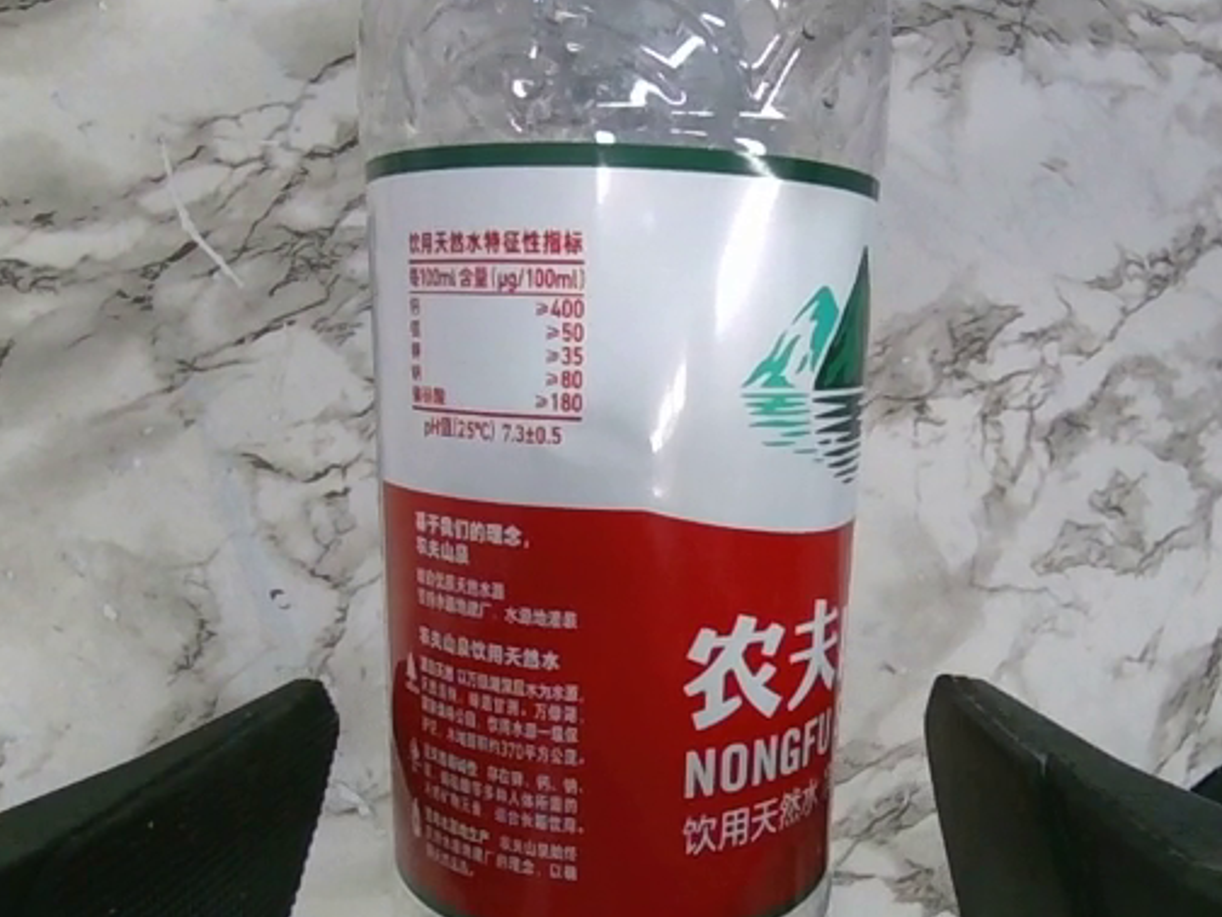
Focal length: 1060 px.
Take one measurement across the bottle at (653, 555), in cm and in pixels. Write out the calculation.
Physical span ≈ 5.7 cm
Edges: (386, 555), (847, 555)
Span in the image = 847 - 386 = 461 px
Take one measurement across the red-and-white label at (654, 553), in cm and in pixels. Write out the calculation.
Physical span ≈ 5.7 cm
Edges: (387, 545), (848, 559)
Span in the image = sqrt((848 - 387)^2 + (559 - 545)^2) = 461 px
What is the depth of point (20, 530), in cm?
25.4
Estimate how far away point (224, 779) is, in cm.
11.3
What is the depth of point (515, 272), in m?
0.111
